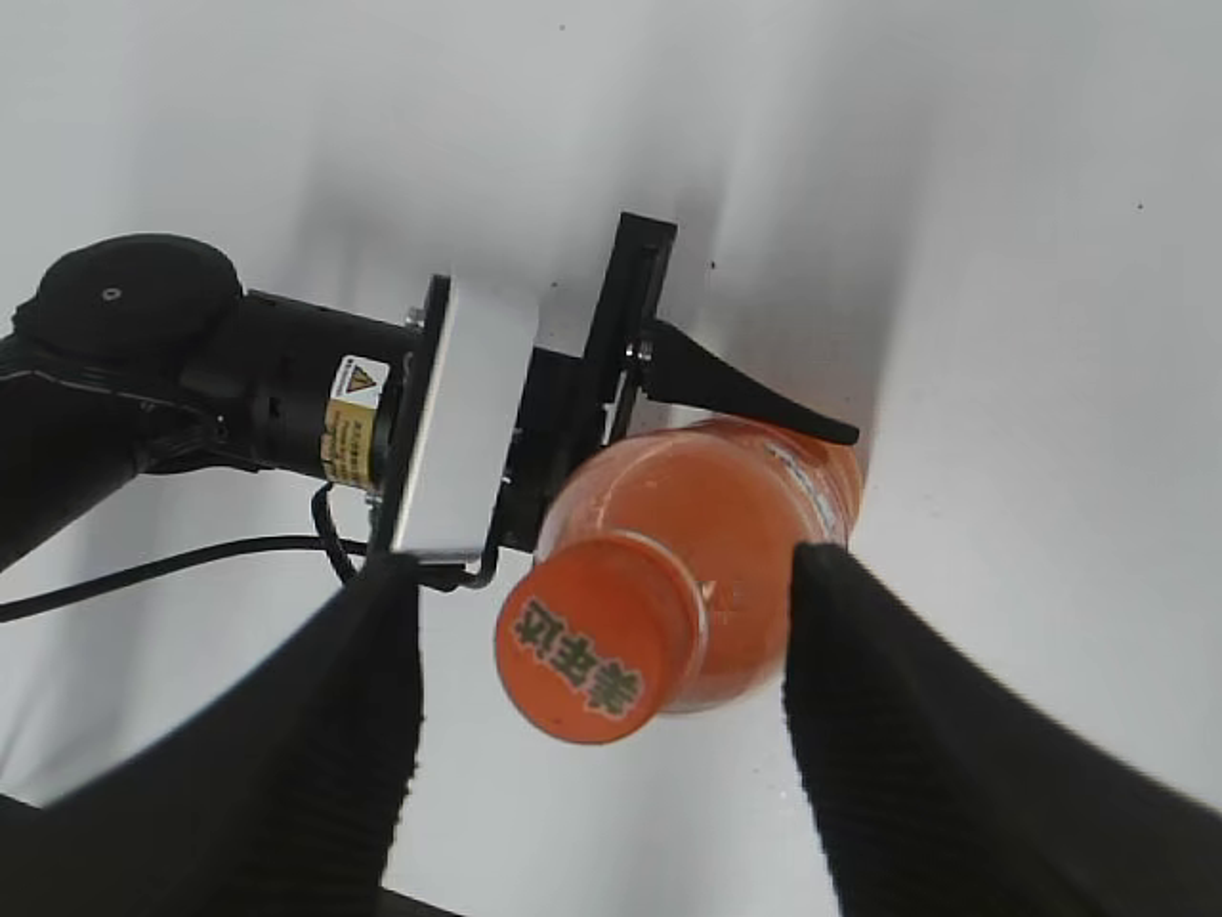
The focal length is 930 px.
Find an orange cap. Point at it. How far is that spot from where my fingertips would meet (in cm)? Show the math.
Where the fingertips would meet: pixel (605, 623), depth ≈ 12.1 cm
Orange cap: pixel (600, 625), depth ≈ 17.2 cm
Forward = object depth − fingertip depth = 17.2 − 12.1 = 5.1 cm
Right of the fingertips ≈ -0.1 cm
Down from the fingertips ≈ 1.1 cm
Total distance = √(forward² + right² + down²) = √(5.1² + (-0.1)² + 1.1²) = 5.2 cm
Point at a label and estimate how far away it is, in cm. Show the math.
Pixel: (346, 447)
Opposite edges: (343, 484), (362, 357)
Span in the image = √((362 − 343)² + (484 − 357)²) = 128 px
Real span ≈ 5.0 cm
Distance = focal length × real span ÷ span in the image = 930 × 5.0 ÷ 128 = 36.3 cm
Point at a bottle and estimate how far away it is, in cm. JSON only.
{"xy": [652, 606], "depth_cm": 17.6}
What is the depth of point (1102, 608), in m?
0.384
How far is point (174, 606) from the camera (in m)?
0.515
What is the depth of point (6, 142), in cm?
53.0
